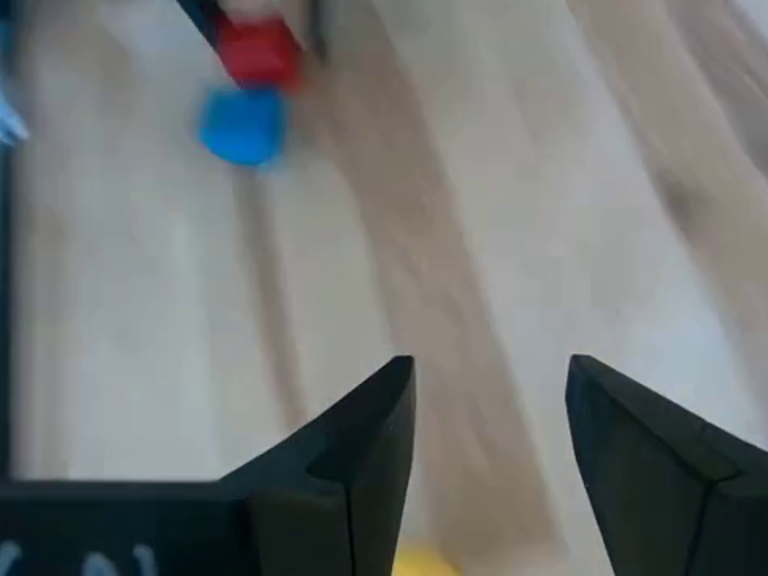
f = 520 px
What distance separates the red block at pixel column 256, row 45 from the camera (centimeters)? 26.3
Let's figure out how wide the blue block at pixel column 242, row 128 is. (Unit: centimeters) 4.2
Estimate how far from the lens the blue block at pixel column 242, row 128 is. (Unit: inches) 10.1
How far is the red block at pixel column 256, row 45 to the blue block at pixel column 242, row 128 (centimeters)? 4.6
